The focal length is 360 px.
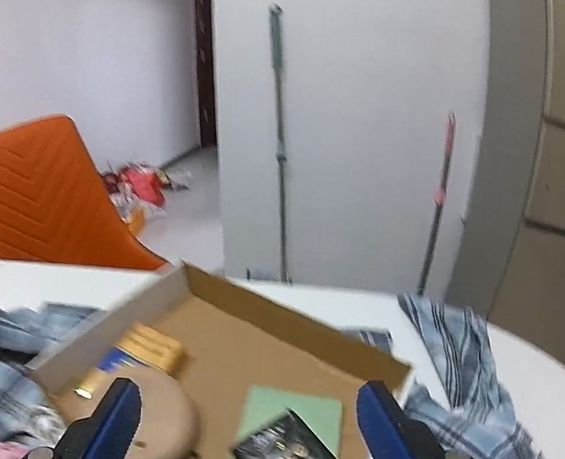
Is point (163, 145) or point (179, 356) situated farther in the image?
point (163, 145)

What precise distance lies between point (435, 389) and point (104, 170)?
276.4 centimetres

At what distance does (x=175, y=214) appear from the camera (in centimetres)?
248.5

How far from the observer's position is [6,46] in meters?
1.391

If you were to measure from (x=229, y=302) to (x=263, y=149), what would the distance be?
1.057 metres

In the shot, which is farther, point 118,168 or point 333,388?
point 118,168

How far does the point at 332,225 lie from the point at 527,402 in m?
1.141

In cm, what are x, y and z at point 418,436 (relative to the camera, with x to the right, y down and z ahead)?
(3.6, 5.0, 7.5)

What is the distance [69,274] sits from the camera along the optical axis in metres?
0.421

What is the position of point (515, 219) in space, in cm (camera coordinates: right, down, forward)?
(60.1, -5.0, 79.2)

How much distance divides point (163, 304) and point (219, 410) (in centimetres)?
13.0

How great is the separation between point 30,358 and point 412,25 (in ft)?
4.298

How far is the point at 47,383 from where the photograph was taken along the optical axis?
0.229 metres

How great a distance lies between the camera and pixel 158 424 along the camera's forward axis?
206mm

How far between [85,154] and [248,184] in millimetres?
658

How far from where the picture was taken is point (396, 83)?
3.687 feet

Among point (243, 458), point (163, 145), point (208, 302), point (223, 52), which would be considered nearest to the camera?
point (243, 458)

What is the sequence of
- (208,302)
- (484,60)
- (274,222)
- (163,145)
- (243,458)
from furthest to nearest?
(163,145) → (274,222) → (484,60) → (208,302) → (243,458)

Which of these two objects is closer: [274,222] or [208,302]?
[208,302]

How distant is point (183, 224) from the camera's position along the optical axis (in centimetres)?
233.9

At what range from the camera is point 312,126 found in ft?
4.104

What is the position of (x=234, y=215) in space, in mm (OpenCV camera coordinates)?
(-193, -57, 1459)

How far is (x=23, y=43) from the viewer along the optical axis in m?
1.514
